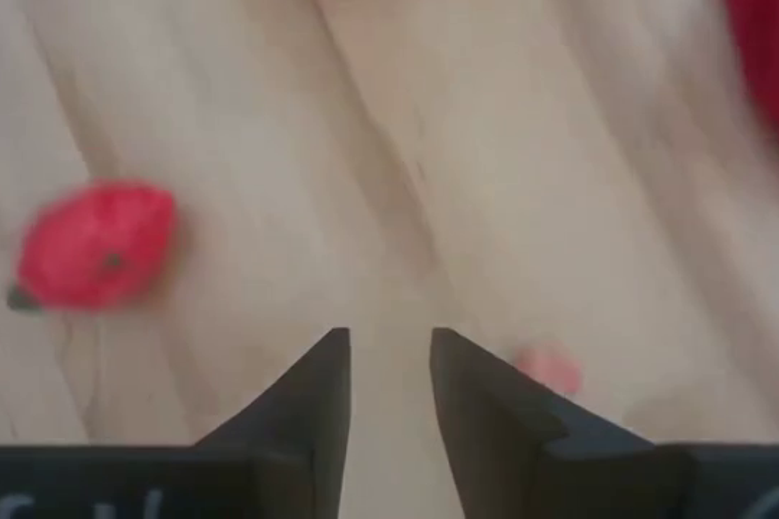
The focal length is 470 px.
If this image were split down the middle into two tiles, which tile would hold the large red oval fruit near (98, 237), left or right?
left
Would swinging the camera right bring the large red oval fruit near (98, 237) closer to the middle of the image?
no
